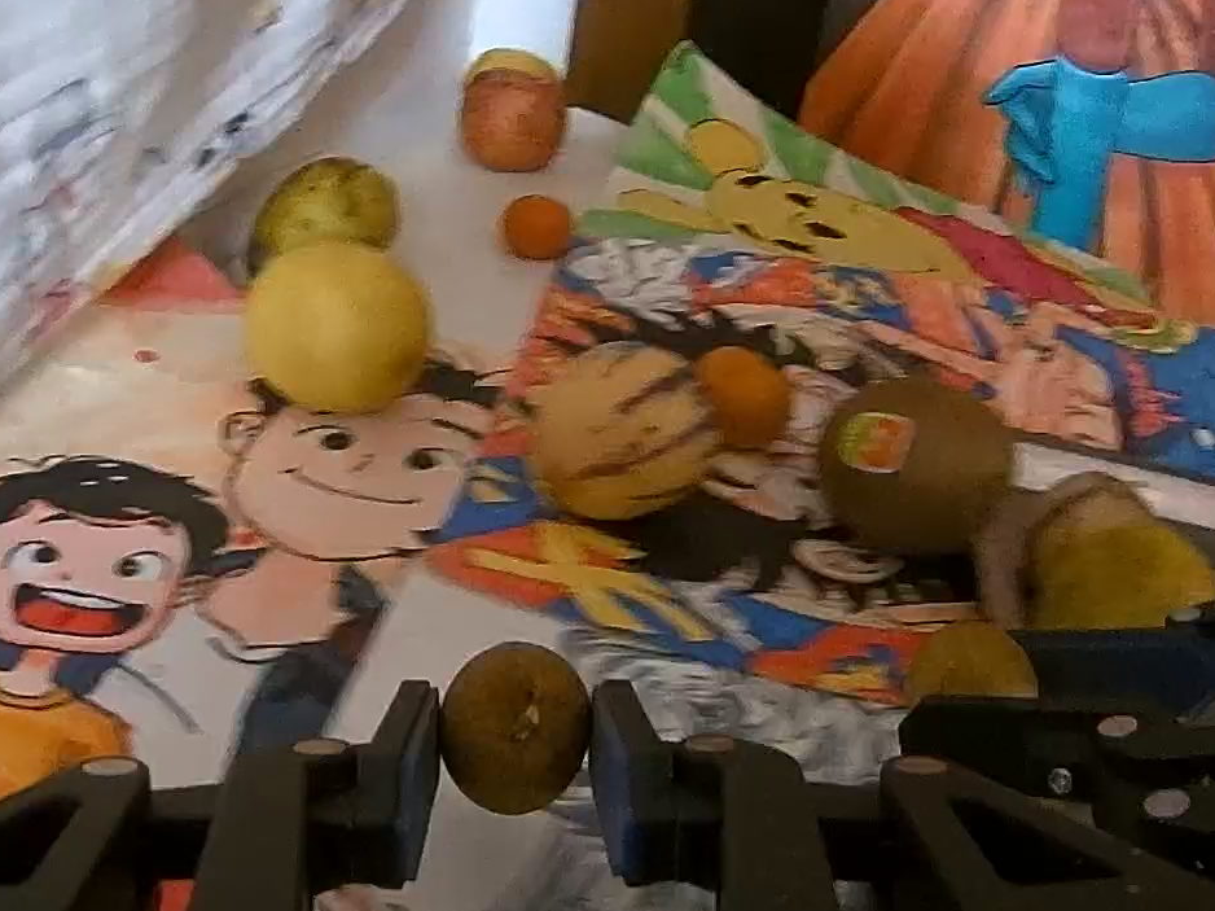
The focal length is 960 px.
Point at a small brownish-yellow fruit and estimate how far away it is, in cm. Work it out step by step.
Pixel: (516, 715)
Edge pixels: (493, 812), (535, 646)
Span in the image = √((535 − 493)² + (812 − 646)²) = 171 px
True span ≈ 2.6 cm
Distance = focal length × true span / span in the image = 960 × 2.6 / 171 = 14.6 cm
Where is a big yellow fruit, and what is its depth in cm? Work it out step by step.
Pixel: (336, 324)
Edge pixels: (245, 327), (430, 327)
Span in the image = 430 − 245 = 185 px
True span ≈ 5.7 cm
Distance = focal length × true span / span in the image = 960 × 5.7 / 185 = 29.6 cm
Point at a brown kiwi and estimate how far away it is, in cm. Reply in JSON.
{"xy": [911, 458], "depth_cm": 25.8}
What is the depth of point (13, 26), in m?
0.187
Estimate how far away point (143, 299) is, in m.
0.319
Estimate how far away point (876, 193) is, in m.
0.594
